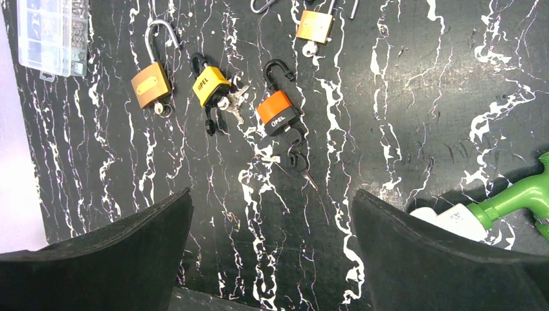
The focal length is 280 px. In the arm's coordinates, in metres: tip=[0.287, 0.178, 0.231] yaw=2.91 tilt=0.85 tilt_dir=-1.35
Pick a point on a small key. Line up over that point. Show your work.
Small key: pixel (302, 168)
Where the gripper would land: (345, 151)
Gap right in the image ≈ -0.053 m
Gap up in the image ≈ -0.023 m
Image right, in the arm's axes = (cos(yaw), sin(yaw)) = (cos(2.91), sin(2.91)) = (-0.973, 0.230)
Image up, in the arm's axes = (-sin(yaw), cos(yaw)) = (-0.230, -0.973)
Move = gap right × image right + gap up × image up = -0.053 × (-0.973, 0.230) + (-0.023) × (-0.230, -0.973) = (0.057, 0.010) m
Target = tip + move = (0.287, 0.178) + (0.057, 0.010) = (0.344, 0.188) m
Length of the move = √(0.057² + 0.010²) = 0.058 m
Lined up before moving (within 0.02 m)? 0.058 ≥ 0.02, so no
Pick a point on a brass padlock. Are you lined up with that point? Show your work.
Brass padlock: pixel (149, 82)
Where the gripper would land: (345, 151)
Gap right in the image ≈ -0.299 m
Gap up in the image ≈ 0.099 m
Image right, in the arm's axes = (cos(yaw), sin(yaw)) = (cos(2.91), sin(2.91)) = (-0.973, 0.230)
Image up, in the arm's axes = (-sin(yaw), cos(yaw)) = (-0.230, -0.973)
Move = gap right × image right + gap up × image up = -0.299 × (-0.973, 0.230) + 0.099 × (-0.230, -0.973) = (0.268, -0.165) m
Target = tip + move = (0.287, 0.178) + (0.268, -0.165) = (0.555, 0.013) m
Length of the move = √(0.268² + (-0.165)²) = 0.315 m
Lined up (within 0.02 m)? 0.315 ≥ 0.02, so no
